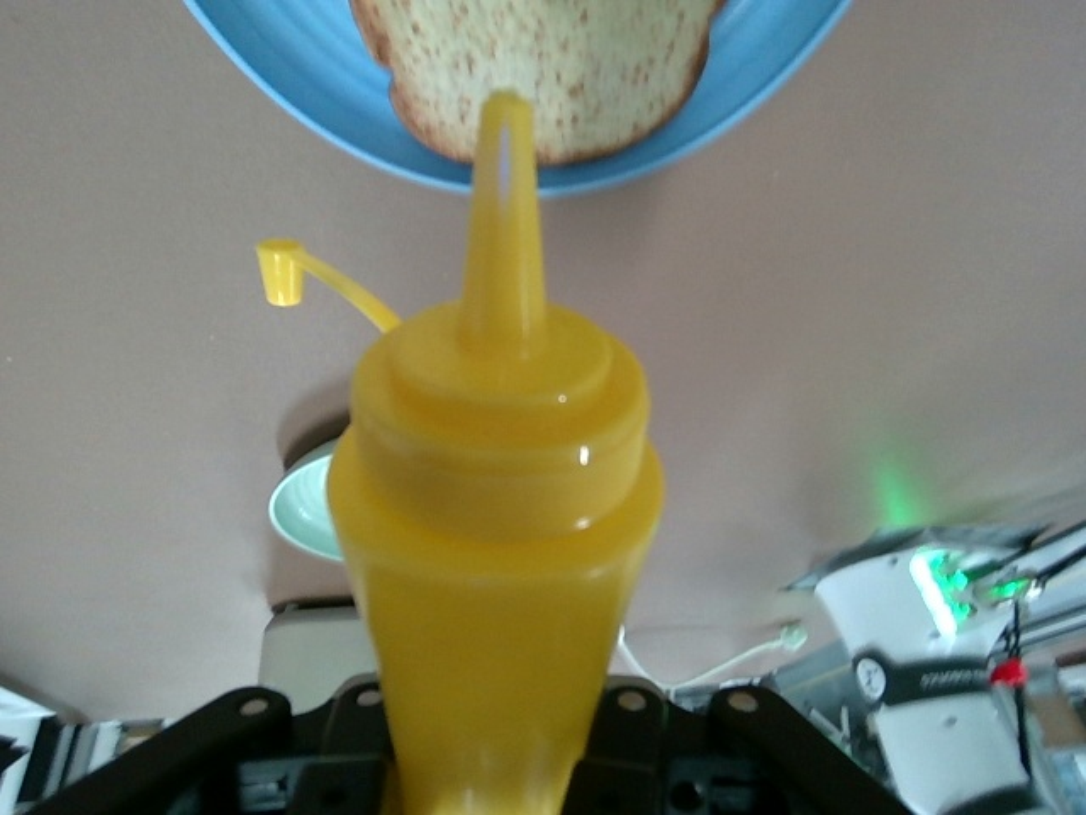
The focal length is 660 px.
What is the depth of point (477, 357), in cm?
7.3
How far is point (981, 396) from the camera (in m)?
0.431
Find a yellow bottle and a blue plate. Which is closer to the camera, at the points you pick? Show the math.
Yellow bottle: pixel (496, 483), depth ≈ 6.9 cm
Blue plate: pixel (299, 50), depth ≈ 20.2 cm
Depths: 6.9 < 20.2
Closer: yellow bottle
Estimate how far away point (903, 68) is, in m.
0.236
